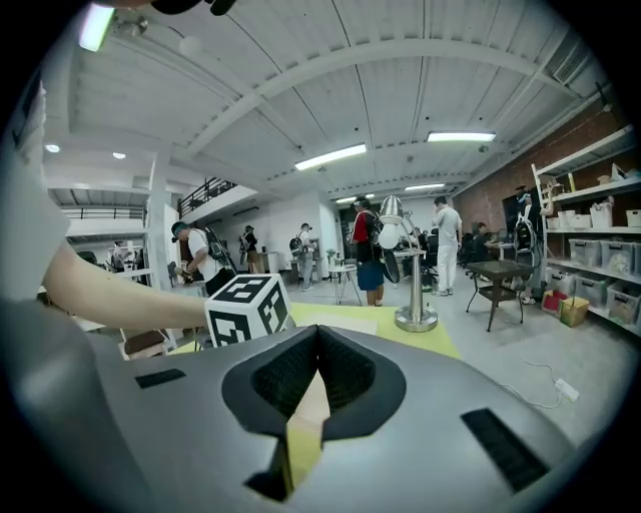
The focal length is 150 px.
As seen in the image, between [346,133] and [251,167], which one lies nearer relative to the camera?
[346,133]

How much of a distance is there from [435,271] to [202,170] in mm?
5200

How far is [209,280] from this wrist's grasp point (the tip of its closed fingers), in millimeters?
1929

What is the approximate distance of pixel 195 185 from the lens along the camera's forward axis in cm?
501.3

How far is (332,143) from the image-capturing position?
91.38 inches

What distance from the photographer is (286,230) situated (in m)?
4.66

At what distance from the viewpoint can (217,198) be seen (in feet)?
13.93

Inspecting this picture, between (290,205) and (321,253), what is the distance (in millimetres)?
1771

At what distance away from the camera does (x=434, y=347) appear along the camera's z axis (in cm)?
31.1

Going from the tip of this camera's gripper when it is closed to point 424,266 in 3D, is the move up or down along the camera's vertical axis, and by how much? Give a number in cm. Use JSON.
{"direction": "down", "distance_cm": 19.9}

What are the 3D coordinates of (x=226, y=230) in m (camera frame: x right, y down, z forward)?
(-3.627, -0.906, 5.334)

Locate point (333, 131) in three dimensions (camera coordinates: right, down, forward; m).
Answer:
(0.203, -1.927, 2.003)

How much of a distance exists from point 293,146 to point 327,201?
2.60 m

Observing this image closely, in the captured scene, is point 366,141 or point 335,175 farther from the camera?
point 335,175

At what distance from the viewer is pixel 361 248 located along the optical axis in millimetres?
1778

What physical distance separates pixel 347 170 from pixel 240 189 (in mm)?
2988

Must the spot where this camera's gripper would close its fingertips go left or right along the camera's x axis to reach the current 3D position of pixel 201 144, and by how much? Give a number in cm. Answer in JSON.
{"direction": "left", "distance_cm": 168.0}

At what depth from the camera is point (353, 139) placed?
222.5cm

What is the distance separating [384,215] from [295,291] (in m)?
3.52

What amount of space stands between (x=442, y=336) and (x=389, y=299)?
236.0 centimetres

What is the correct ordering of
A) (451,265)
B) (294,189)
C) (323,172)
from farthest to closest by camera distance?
(294,189), (323,172), (451,265)

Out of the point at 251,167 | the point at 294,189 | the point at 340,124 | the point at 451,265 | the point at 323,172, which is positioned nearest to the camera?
the point at 340,124

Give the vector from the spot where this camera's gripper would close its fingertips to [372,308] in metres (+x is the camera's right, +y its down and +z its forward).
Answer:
(0.231, 0.179, 0.507)

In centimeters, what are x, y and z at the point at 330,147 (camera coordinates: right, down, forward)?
(18.1, -194.1, 243.3)

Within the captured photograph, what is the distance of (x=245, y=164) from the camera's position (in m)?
2.63

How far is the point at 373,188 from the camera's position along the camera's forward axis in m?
4.30

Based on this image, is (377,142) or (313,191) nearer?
(377,142)
